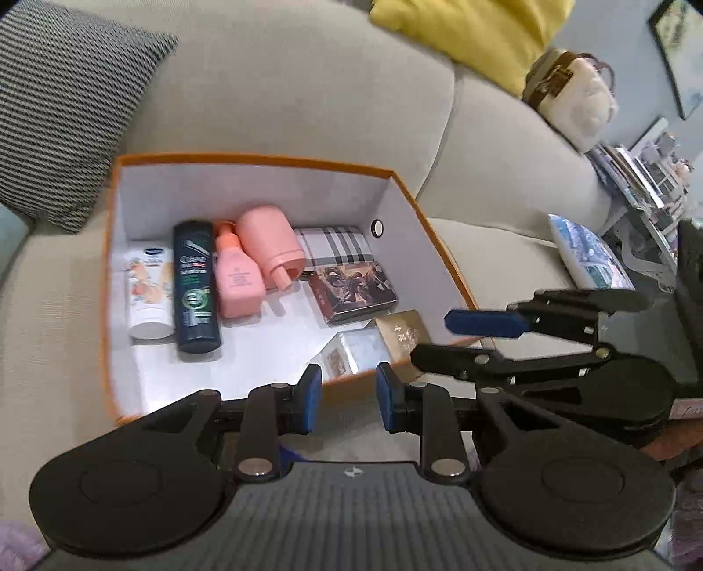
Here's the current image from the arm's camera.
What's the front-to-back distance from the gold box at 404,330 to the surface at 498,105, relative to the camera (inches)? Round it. approximately 8 in
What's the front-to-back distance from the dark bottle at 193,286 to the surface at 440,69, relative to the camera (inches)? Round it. approximately 7 in
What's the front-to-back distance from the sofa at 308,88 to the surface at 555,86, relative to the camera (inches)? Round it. approximately 8 in
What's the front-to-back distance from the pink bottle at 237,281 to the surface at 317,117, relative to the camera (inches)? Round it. approximately 5 in
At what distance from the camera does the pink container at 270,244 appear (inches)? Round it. approximately 12 in
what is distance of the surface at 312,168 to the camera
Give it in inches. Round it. approximately 12 in
